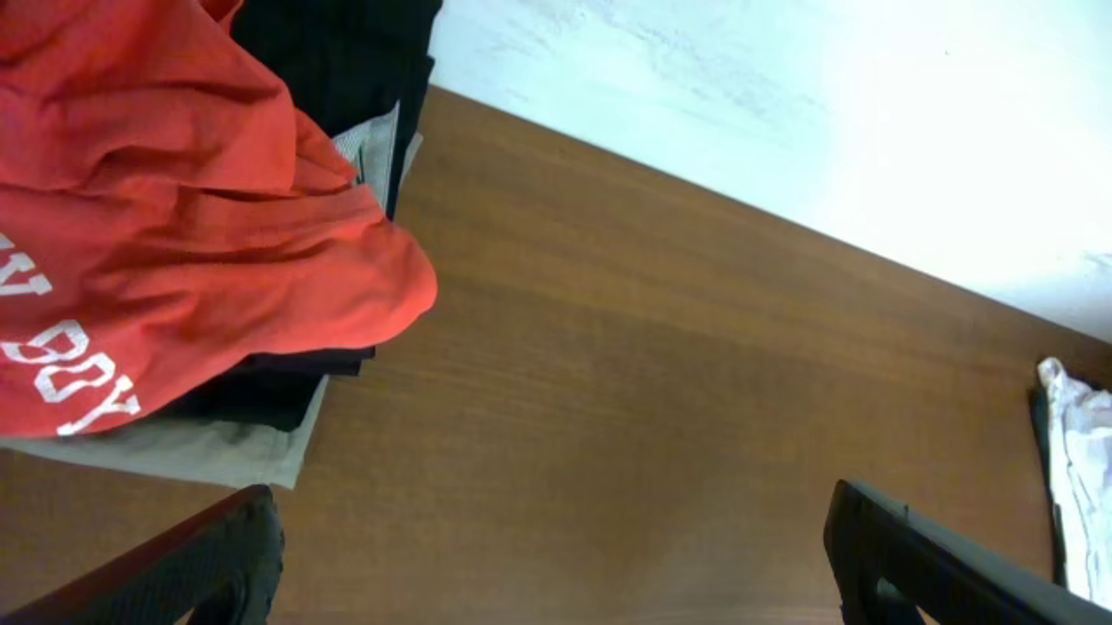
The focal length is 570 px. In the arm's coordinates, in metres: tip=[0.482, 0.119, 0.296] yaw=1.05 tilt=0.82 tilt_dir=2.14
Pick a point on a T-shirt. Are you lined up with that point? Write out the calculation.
T-shirt: at (165, 243)
Spot straight below the gripper: (345, 469)
Offset right in the picture ≈ -0.103 m
Offset up in the picture ≈ 0.108 m
Picture right, in the arm's axes = (cos(yaw), sin(yaw)) = (cos(1.05), sin(1.05)) = (0.498, 0.867)
Picture up, in the arm's axes = (-sin(yaw), cos(yaw)) = (-0.867, 0.498)
Move = offset right × picture right + offset up × picture up = -0.103 × (0.498, 0.867) + 0.108 × (-0.867, 0.498) = (-0.145, -0.036) m
Target = tip + move = (0.482, 0.119) + (-0.145, -0.036) = (0.337, 0.083) m
Distance to move = √((-0.145)² + (-0.036)²) = 0.149 m
Lined up (within 0.02 m)? 0.149 ≥ 0.02, so no
